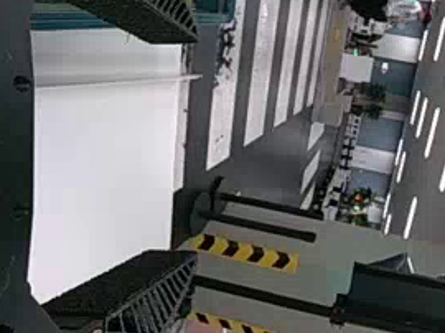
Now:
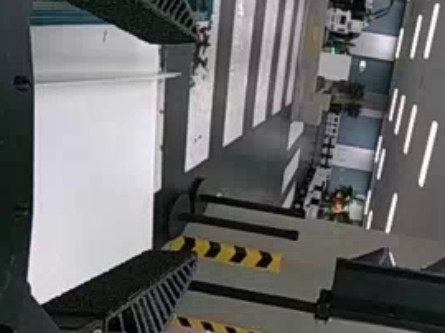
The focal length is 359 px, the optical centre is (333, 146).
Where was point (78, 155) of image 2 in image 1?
[96, 157]
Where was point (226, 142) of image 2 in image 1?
[247, 142]
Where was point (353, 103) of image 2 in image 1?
[374, 104]
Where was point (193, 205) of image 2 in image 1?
[213, 203]
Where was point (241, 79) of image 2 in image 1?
[263, 80]
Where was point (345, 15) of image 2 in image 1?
[368, 17]
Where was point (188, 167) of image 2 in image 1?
[209, 166]
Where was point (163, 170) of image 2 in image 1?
[185, 169]
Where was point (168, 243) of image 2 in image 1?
[188, 240]
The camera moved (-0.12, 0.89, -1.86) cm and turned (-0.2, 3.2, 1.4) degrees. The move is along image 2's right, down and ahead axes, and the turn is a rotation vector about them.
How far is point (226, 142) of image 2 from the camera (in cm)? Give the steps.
In image 1: (247, 142)
Lens distortion: small
Corrected for the turn = (247, 142) rotated by (0.2, -3.2, -1.4) degrees = (225, 143)
Shift in x = 225 - 226 = -1 px, too small to triangulate
Depth ≈ 339.4 cm
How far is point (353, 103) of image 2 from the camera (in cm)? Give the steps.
In image 1: (374, 104)
Lens distortion: small
Corrected for the turn = (374, 104) rotated by (0.2, -3.2, -1.4) degrees = (353, 102)
Shift in y = 102 - 103 = -1 px, too small to triangulate
Depth ≈ 1390.6 cm
